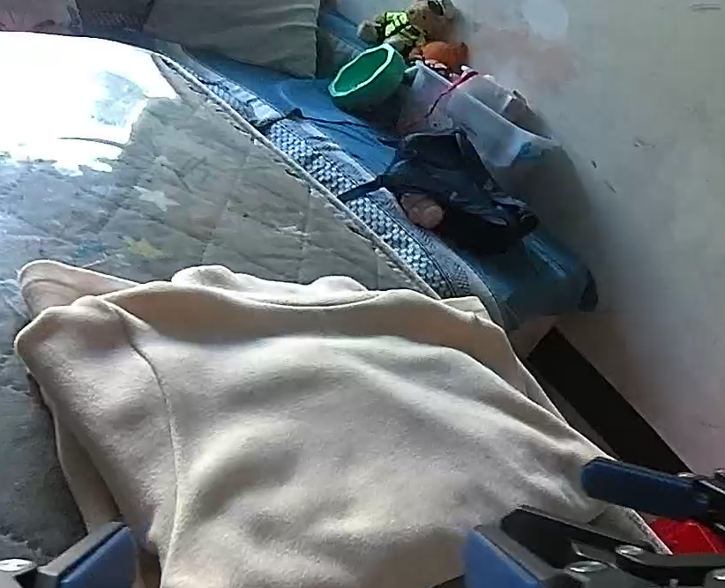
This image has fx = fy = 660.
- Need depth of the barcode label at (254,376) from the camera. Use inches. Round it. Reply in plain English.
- I can't find the barcode label in this picture.
- In this image, which is closer: the surface at (467,340) or the cream garment at (298,427)? Reply in plain English.
- That's the cream garment at (298,427).
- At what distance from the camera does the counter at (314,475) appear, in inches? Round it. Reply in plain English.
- I can't see the counter here.
